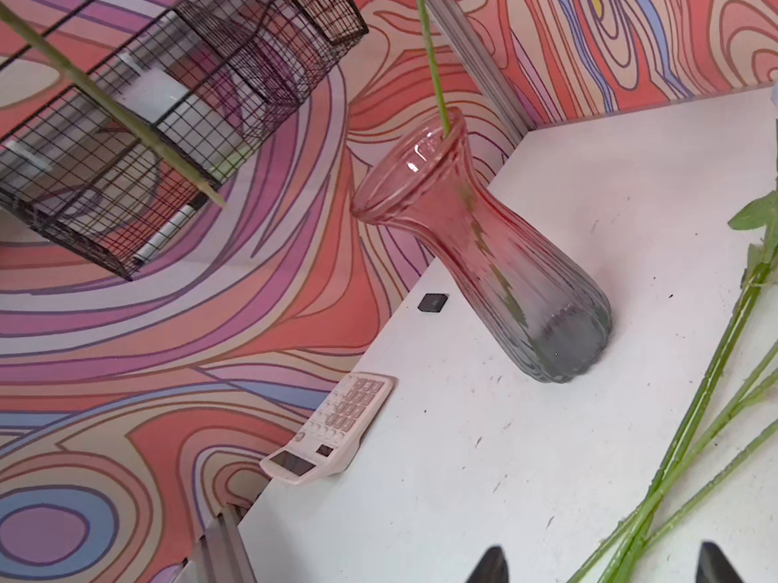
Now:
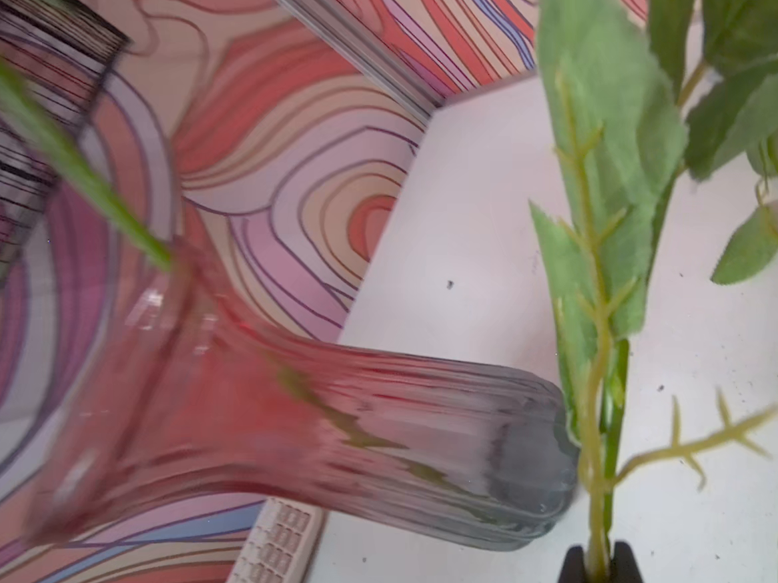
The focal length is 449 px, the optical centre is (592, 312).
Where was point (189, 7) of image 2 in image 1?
[386, 23]
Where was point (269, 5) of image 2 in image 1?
[435, 33]
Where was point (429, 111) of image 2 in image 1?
[522, 131]
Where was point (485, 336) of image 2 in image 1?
hidden
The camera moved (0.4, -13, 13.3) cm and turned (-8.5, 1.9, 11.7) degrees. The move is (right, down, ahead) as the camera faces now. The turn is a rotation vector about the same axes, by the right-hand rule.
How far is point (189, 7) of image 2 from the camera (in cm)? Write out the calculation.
Same point in image 1: (386, 23)
Lens distortion: small, but non-square pixels can throw off triangulation
Depth: about 47.5 cm
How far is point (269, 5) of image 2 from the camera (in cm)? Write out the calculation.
Same point in image 1: (435, 33)
Lens distortion: small, but non-square pixels can throw off triangulation
Depth: about 52.6 cm
